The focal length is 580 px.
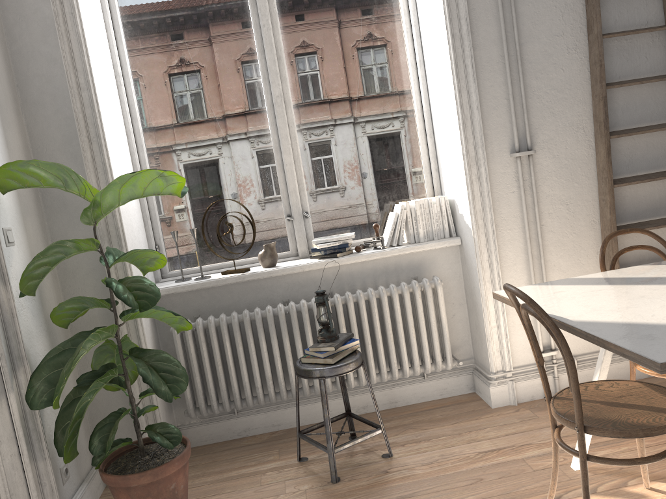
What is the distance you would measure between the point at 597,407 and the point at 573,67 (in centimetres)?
189

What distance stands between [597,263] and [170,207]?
2.45 metres

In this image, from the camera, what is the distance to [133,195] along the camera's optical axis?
2458mm

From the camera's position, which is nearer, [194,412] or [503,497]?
[503,497]

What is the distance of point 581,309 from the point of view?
203 cm

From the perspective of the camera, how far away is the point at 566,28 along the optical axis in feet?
9.96

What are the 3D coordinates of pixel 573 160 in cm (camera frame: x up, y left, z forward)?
(51, -130, 311)

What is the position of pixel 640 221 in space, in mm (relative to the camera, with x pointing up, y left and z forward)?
(180, -1700, 3190)

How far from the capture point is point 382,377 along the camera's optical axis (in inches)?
127

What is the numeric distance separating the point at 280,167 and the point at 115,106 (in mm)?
967

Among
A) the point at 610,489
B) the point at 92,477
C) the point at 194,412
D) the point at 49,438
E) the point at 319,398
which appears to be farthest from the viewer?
the point at 319,398

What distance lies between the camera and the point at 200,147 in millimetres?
3390

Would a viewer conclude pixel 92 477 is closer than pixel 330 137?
Yes

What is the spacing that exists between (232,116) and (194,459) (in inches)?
76.9

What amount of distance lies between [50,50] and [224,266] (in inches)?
56.7

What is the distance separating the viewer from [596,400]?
2048 millimetres

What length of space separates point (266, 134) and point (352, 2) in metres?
0.93

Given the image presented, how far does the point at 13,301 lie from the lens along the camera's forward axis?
89.7 inches

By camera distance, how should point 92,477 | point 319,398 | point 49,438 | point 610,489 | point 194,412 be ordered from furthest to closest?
point 319,398
point 194,412
point 92,477
point 49,438
point 610,489

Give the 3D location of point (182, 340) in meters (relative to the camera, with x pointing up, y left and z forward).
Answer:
(-0.47, 0.83, 3.17)

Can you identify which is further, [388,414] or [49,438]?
[388,414]

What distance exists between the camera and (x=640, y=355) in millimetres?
1512

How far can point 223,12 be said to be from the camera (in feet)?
10.9
